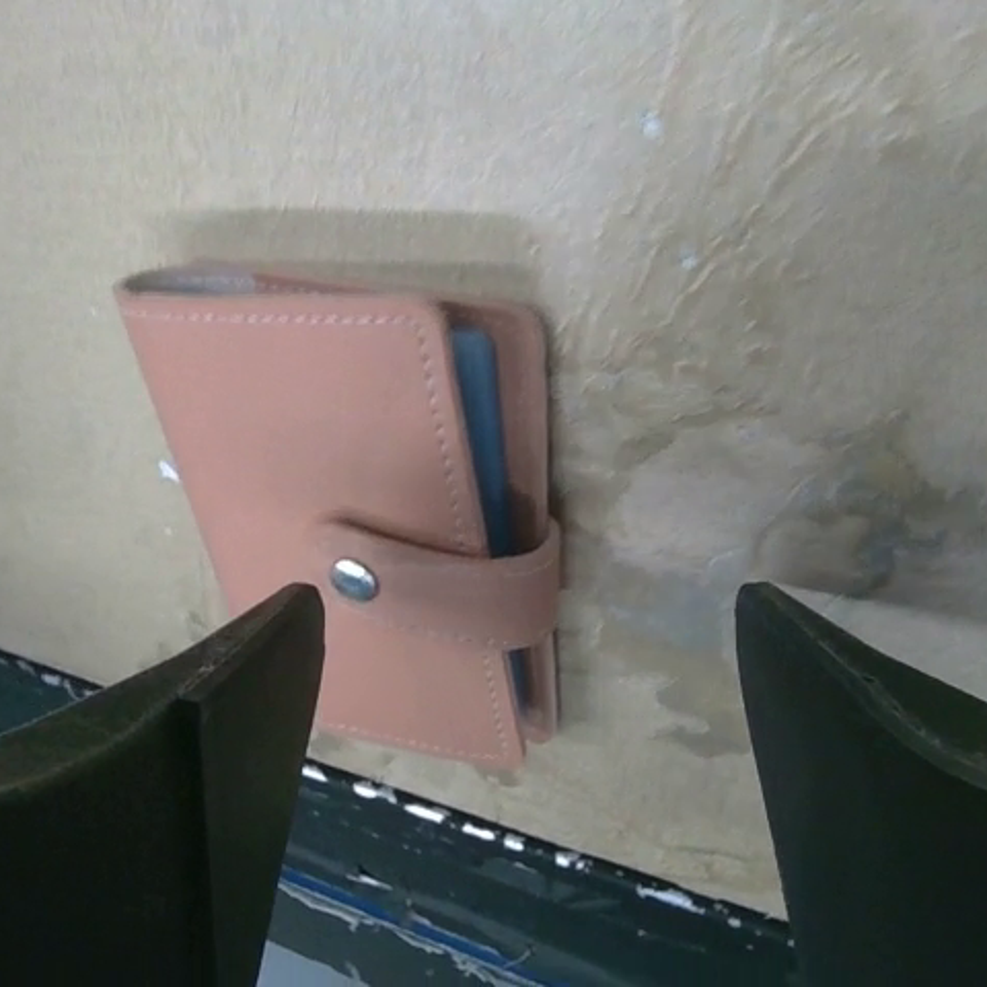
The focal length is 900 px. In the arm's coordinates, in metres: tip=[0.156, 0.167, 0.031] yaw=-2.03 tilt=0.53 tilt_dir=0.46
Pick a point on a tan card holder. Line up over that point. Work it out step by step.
Tan card holder: at (299, 369)
Going straight down, the gripper lands at: (556, 559)
Error right in the picture ≈ -0.045 m
Error up in the picture ≈ 0.032 m
Picture right, in the arm's axes = (cos(yaw), sin(yaw)) = (cos(-2.03), sin(-2.03)) = (-0.443, -0.896)
Picture up, in the arm's axes = (-sin(yaw), cos(yaw)) = (0.896, -0.443)
Move = error right × picture right + error up × picture up = -0.045 × (-0.443, -0.896) + 0.032 × (0.896, -0.443) = (0.049, 0.026) m
New position = tip + move = (0.156, 0.167) + (0.049, 0.026) = (0.205, 0.193) m
Distance to move = √(0.049² + 0.026²) = 0.055 m
Lined up before moving (within 0.02 m)? 0.055 ≥ 0.02, so no
